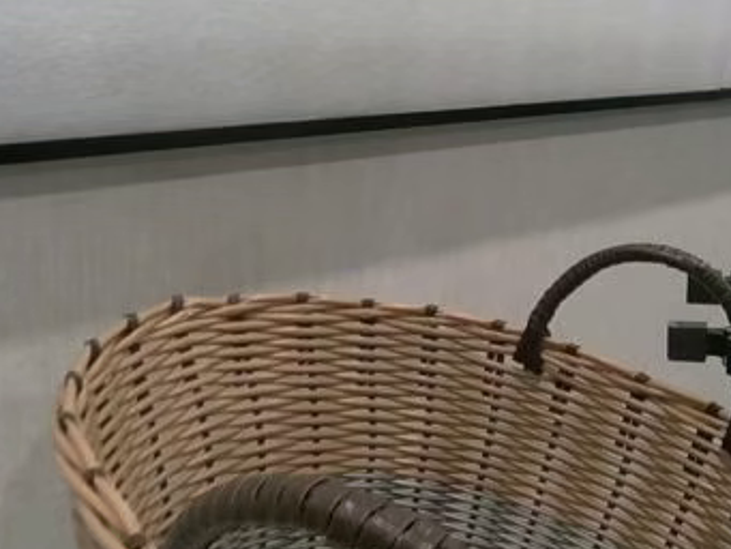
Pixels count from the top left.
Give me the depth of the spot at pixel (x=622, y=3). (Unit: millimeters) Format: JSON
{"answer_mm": 740}
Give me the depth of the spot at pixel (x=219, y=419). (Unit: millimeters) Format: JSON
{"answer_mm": 497}
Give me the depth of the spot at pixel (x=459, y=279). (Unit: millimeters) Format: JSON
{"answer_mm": 771}
